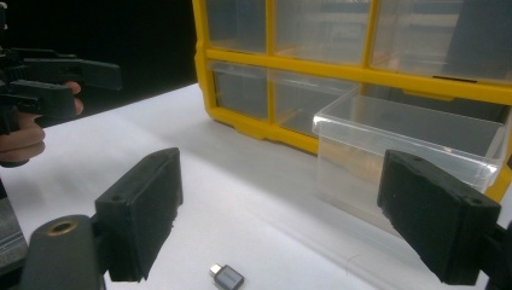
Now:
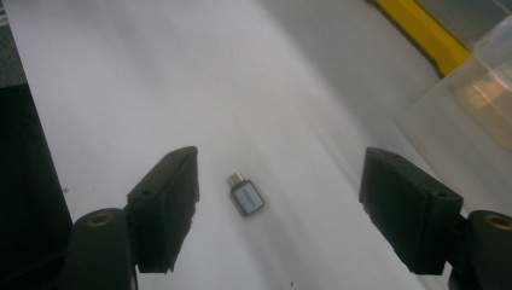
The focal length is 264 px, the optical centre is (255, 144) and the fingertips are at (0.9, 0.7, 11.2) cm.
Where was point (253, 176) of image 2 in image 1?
[229, 262]
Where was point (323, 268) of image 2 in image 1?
out of view
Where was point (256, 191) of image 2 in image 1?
[234, 271]
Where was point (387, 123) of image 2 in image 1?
[315, 201]
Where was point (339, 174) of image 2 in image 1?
[297, 243]
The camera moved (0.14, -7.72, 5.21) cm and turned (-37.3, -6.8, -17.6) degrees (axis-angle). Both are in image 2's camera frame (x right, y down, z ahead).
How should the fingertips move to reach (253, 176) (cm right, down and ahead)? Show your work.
In image 1: (229, 262)
Lens distortion: small
Without the rotation = (229, 262) rotated by (37.3, 6.8, 17.6) degrees = (255, 77)
Shift in y = 77 − 176 = -99 px
Pixels from centre = 77 − 144 = -67 px
Depth = (focal length × move down − pixels from centre × move ahead) ÷ shift = (264 × (-7.72) − (-67) × 5.21) ÷ (-99) = (-2038.08 − (-349.07)) ÷ (-99) = -1689.01 ÷ (-99) = 17.1 cm
Right of the camera = (x − centre x) × depth ÷ focal length = (253 − 255) × 17.1 ÷ 264 = -0.1 cm
Down from the camera = (y − centre y) × depth ÷ focal length = (176 − 144) × 17.1 ÷ 264 = 2.1 cm
From the fingertips = (right, down, depth) − fingertips = (-0.1, 2.1, 17.1) − (0.9, 0.7, 11.2) = (-1.0, 1.4, 5.9) cm
Is that point where the fingertips would close? no
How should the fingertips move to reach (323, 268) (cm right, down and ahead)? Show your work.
In image 1: out of view, so can't triangulate
Depth by eye ≈ 15.5 cm
Right of the camera = (x − centre x) × depth ÷ focal length = (323 − 255) × 15.5 ÷ 264 = 4.0 cm
Down from the camera = (y − centre y) × depth ÷ focal length = (268 − 144) × 15.5 ÷ 264 = 7.3 cm
From the fingertips = (right, down, depth) − fingertips = (4.0, 7.3, 15.5) − (0.9, 0.7, 11.2) = (3.1, 6.6, 4.3) cm
Is that point where the fingertips would close? no
